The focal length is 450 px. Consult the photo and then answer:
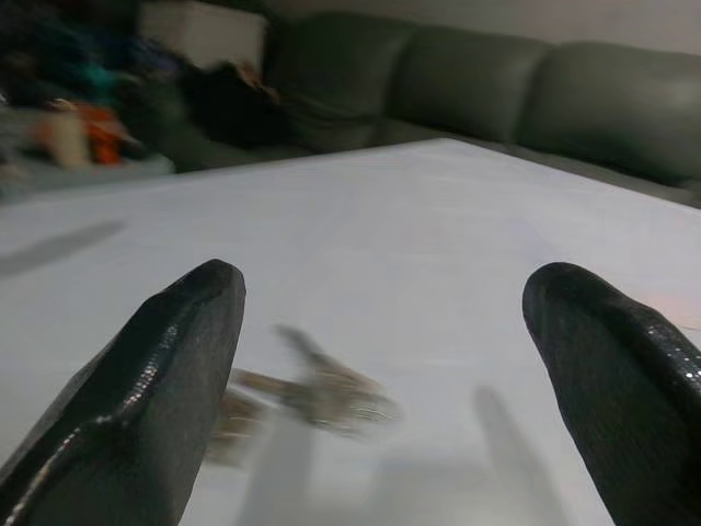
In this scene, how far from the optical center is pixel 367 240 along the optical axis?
13.68 inches

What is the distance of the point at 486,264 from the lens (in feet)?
1.122

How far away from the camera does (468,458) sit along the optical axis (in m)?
0.174

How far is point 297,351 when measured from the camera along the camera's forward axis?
0.699ft

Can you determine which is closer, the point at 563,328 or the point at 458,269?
the point at 563,328

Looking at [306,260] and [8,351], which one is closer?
[8,351]

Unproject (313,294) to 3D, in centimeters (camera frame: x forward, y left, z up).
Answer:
(26.3, 2.3, -2.0)

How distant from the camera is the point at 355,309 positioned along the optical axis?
0.837ft

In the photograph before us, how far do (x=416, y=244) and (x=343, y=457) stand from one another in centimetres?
21.4

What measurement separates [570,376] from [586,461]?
1.5 cm

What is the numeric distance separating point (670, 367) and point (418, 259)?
0.883ft

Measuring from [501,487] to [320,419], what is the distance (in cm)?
7.2

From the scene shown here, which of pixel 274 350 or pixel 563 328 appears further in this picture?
pixel 274 350

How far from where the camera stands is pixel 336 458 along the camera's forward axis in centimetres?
16.5

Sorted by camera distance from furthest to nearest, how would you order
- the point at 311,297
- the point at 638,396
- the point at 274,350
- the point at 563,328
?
the point at 311,297 > the point at 274,350 > the point at 563,328 > the point at 638,396

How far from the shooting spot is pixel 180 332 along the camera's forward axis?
0.068 metres

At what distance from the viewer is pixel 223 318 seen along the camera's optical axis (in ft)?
0.284

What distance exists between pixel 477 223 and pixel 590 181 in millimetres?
356

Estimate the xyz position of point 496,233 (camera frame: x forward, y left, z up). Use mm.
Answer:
(406, -132, 24)

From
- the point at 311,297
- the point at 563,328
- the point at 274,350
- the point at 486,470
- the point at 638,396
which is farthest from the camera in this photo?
the point at 311,297

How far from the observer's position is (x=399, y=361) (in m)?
0.219

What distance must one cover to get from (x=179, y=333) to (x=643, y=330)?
2.82 inches

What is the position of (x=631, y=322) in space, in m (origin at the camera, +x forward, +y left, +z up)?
(0.071, -0.045, -0.010)
